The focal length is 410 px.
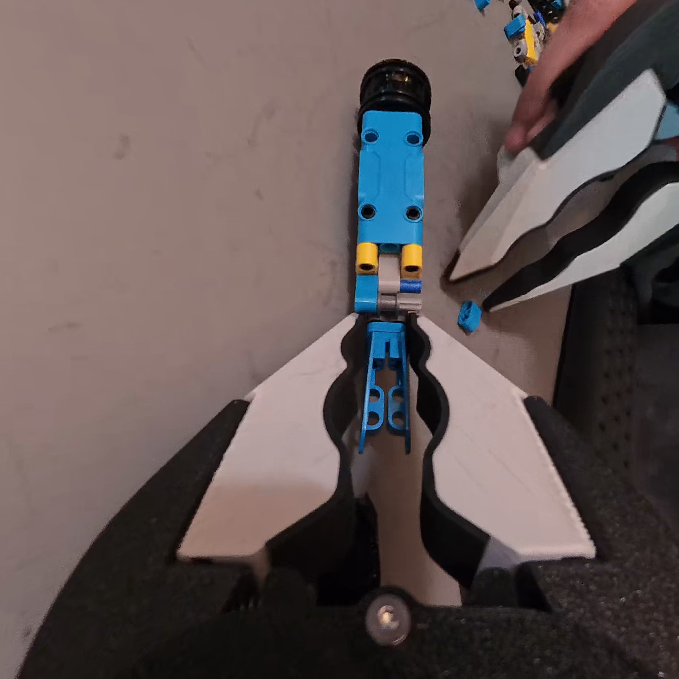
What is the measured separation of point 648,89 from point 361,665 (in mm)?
177

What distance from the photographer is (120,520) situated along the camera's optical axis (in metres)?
0.072

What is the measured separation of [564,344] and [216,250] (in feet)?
0.809

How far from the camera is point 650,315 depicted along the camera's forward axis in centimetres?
36.7

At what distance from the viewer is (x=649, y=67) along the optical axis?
122 millimetres

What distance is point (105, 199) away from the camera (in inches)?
4.56

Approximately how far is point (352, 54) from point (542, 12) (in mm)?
320

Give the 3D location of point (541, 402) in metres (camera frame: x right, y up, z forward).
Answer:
(0.047, -0.015, 0.087)

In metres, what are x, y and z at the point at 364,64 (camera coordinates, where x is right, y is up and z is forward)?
(0.014, 0.127, 0.196)

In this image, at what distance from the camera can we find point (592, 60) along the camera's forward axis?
128 millimetres

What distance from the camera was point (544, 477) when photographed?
70mm

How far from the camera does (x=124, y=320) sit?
0.367 feet

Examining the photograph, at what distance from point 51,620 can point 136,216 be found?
0.308ft

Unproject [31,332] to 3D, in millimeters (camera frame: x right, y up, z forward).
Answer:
(-66, 1, 101)

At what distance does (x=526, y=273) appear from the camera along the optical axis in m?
0.189

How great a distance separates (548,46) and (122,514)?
20.9cm

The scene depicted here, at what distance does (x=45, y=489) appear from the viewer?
3.76 inches

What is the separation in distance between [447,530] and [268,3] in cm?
19.3
